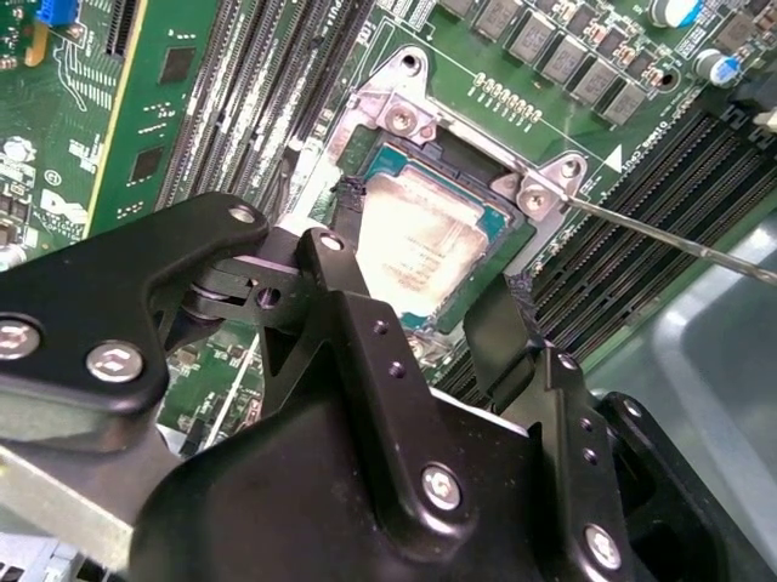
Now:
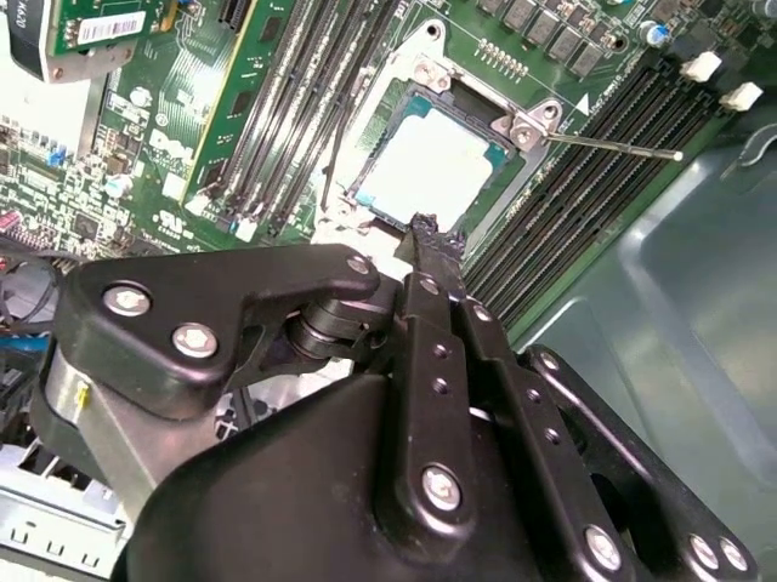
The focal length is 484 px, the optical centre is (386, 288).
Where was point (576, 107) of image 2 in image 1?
[604, 162]
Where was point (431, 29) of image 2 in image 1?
[408, 60]
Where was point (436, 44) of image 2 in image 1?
[415, 80]
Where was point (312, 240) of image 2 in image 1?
hidden
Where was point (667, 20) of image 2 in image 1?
[736, 48]
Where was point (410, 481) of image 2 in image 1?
on the gripper
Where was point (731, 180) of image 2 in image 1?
out of view
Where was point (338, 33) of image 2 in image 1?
[278, 66]
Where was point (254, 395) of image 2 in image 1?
hidden
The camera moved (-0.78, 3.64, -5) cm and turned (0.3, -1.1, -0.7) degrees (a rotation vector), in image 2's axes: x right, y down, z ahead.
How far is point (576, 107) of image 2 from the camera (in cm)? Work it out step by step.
Same point in image 1: (604, 162)
Lens distortion: small
Without the rotation = (604, 162) rotated by (-0.3, 1.1, 0.7) degrees = (616, 166)
Parallax in y = 166 - 107 = 59 px
Pixels from centre = 166 - 288 = -122 px
Depth = (focal length · move down - pixels from centre · move ahead) / parallax = (484 · 3.64 - (-122) · (-5)) / 59 = (1761.76 - 610) / 59 = 1151.76 / 59 = 19.5 cm
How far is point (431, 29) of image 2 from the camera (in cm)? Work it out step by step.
Same point in image 1: (408, 60)
Lens distortion: small
Without the rotation = (408, 60) rotated by (-0.3, 1.1, 0.7) degrees = (420, 63)
Parallax in y = 63 - 29 = 34 px
Pixels from centre = 63 - 288 = -225 px
Depth = (focal length · move down - pixels from centre · move ahead) / parallax = (484 · 3.64 - (-225) · (-5)) / 34 = (1761.76 - 1125) / 34 = 636.76 / 34 = 18.7 cm
